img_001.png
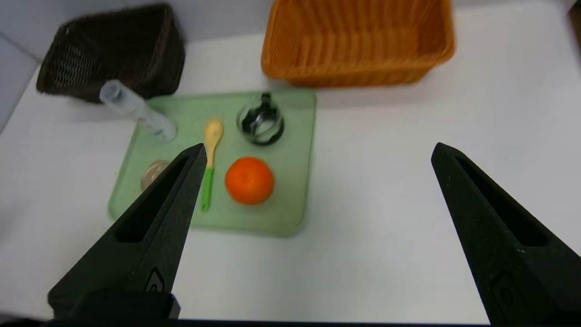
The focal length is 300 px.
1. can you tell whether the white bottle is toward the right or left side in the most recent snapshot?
left
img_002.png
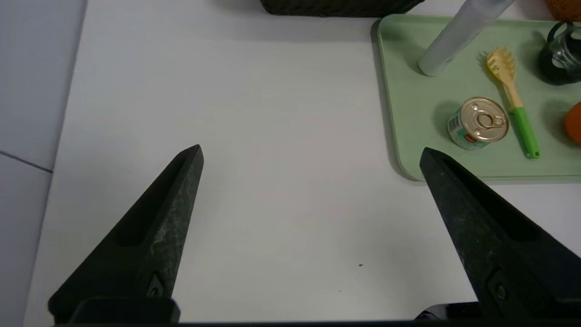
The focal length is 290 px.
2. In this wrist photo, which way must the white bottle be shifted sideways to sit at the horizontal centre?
left
